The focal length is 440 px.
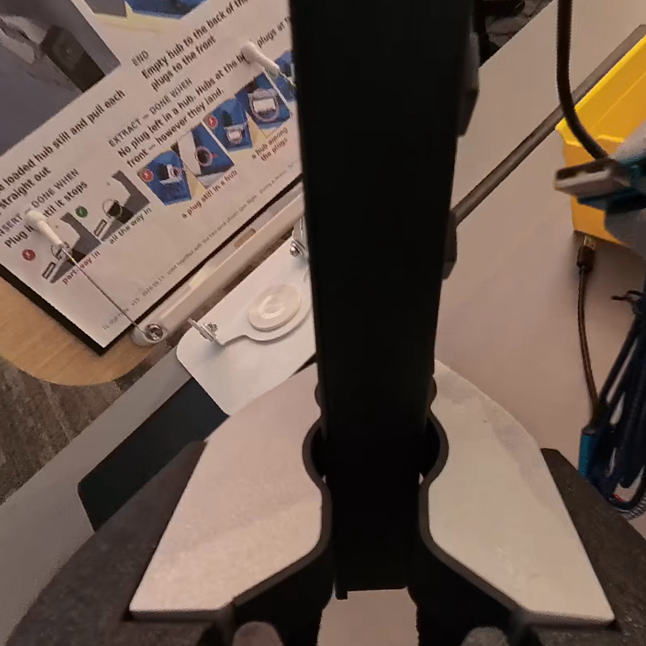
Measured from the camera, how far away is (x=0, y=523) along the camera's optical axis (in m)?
0.482

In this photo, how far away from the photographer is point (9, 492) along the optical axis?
5.543ft

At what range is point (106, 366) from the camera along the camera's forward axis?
1.101 ft

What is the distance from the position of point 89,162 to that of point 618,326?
38.7 centimetres

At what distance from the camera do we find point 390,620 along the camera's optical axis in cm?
26.2

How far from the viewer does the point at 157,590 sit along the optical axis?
0.062 metres

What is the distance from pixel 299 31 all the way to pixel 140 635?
7.8 centimetres

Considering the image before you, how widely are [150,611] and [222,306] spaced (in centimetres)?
50.0

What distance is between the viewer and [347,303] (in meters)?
0.072

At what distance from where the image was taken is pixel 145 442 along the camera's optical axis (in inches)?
18.36

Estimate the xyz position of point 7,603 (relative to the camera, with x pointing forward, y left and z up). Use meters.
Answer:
(0.409, 0.289, -0.265)

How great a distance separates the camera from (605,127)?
368mm

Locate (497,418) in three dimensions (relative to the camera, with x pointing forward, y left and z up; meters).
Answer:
(0.096, -0.041, -0.023)
